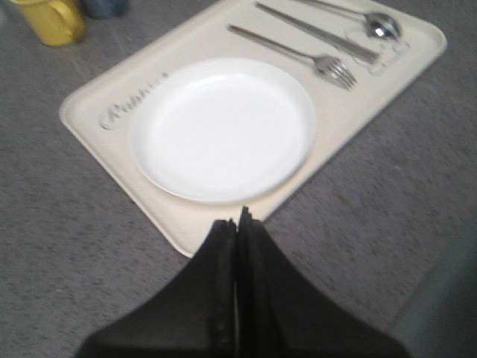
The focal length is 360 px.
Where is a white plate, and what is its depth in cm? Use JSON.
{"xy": [226, 130], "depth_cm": 37.6}
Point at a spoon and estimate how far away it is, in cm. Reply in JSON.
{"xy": [380, 25], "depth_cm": 43.7}
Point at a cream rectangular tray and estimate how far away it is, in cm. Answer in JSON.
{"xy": [95, 112], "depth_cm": 42.1}
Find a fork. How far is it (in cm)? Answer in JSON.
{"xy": [332, 70], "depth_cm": 40.9}
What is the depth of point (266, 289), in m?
0.076
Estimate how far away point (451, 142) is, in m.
0.339
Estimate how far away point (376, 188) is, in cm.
31.9
